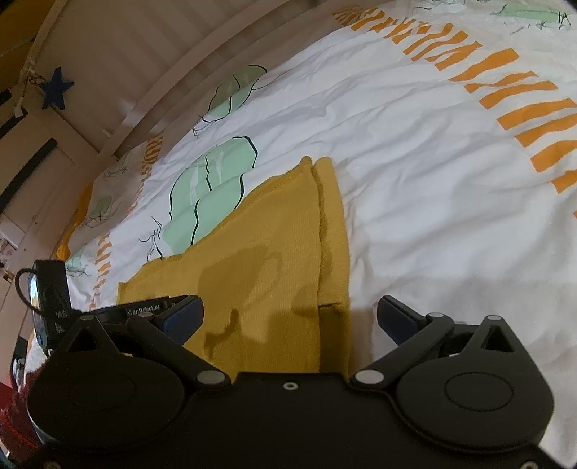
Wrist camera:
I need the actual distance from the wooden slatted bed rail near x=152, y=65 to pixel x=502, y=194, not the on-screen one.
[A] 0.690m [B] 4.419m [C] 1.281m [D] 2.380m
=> [C] 1.281m
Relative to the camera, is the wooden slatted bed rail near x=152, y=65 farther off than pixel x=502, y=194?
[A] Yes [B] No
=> [A] Yes
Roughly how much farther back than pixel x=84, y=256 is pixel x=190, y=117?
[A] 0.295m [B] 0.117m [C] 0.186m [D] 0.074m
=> [C] 0.186m
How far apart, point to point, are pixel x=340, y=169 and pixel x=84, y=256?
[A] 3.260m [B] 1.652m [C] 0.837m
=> [C] 0.837m
